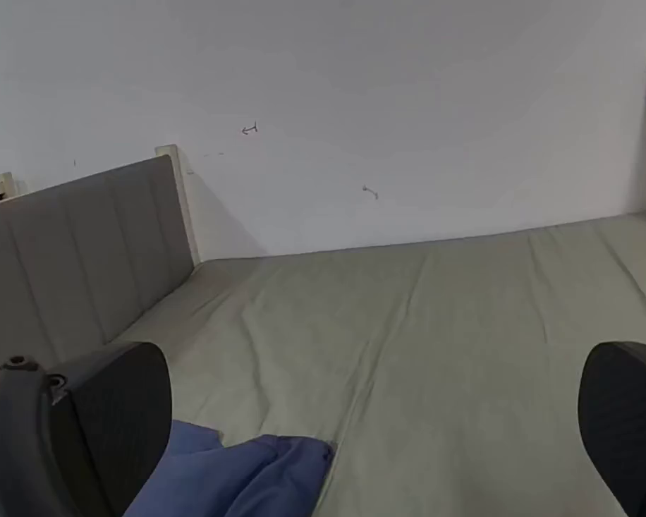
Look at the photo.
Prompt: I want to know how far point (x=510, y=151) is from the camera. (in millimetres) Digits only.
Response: 1015

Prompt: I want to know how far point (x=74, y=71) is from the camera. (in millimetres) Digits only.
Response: 1149

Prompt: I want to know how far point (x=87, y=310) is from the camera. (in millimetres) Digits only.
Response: 775

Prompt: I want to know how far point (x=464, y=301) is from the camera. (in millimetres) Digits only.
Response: 786

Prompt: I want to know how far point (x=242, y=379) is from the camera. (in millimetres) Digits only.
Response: 669

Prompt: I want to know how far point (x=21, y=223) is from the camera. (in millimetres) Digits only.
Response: 610

